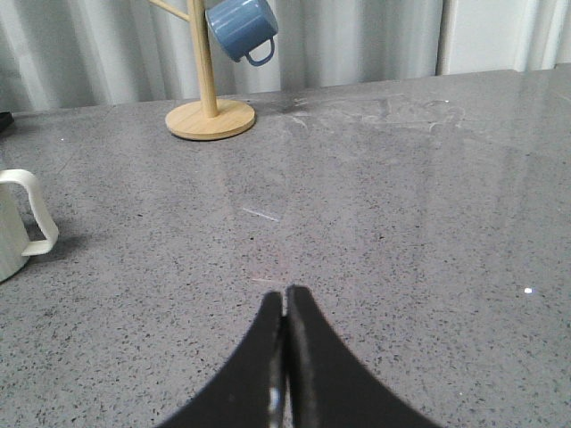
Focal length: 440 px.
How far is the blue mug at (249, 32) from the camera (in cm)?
54.2
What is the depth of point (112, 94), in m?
0.736
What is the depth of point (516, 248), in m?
0.358
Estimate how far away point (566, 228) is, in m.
0.375
